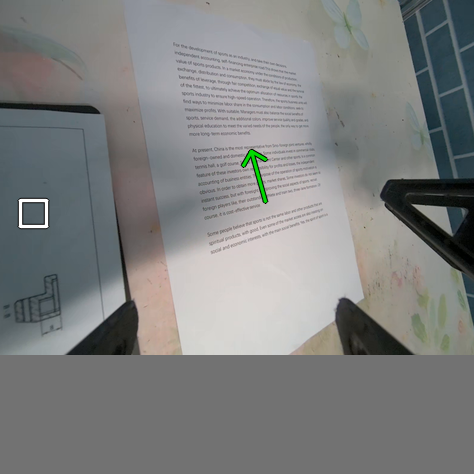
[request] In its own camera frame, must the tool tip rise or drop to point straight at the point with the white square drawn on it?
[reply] up
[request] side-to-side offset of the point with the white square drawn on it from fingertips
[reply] left 11.1 centimetres
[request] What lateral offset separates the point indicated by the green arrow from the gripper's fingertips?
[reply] right 1.7 centimetres
